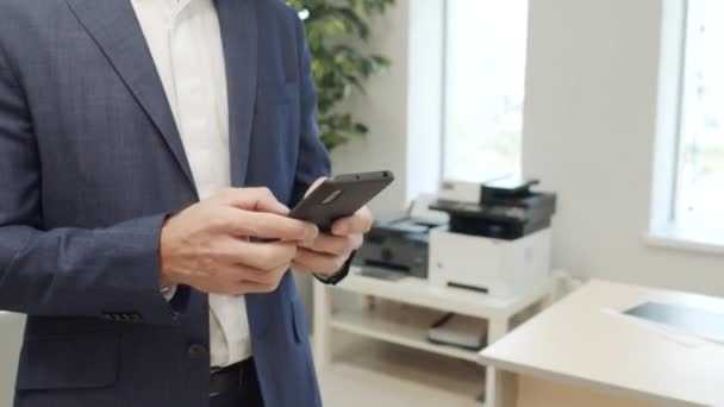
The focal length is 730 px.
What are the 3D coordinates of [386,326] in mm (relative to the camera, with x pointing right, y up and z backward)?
(110, -557, -3291)

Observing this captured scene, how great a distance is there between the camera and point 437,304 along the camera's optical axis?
2943 millimetres

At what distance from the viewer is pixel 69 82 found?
3.00ft

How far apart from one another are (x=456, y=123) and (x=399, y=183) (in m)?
0.45

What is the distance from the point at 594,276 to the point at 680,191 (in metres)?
0.53

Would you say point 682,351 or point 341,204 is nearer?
point 341,204

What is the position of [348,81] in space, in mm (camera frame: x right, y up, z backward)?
(-65, 577, -3443)

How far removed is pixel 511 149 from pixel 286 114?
2.62 meters

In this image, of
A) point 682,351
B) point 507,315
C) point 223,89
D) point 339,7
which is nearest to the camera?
point 223,89

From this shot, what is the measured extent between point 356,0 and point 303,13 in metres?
0.35

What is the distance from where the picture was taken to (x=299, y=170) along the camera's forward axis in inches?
47.8

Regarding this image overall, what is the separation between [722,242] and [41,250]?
2735 millimetres

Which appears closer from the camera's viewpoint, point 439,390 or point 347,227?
point 347,227

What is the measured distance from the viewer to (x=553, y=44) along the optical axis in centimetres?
315

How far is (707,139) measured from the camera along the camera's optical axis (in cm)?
314

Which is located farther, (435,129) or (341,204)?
(435,129)

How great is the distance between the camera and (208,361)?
979mm

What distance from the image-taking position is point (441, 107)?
380 cm

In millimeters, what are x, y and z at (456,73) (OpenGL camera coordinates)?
(486, 669, -3736)

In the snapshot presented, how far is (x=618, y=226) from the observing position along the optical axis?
3117mm

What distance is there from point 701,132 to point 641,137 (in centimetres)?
34

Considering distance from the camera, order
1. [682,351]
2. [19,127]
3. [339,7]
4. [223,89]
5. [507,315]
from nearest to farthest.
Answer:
1. [19,127]
2. [223,89]
3. [682,351]
4. [507,315]
5. [339,7]

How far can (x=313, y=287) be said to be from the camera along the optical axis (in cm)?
364
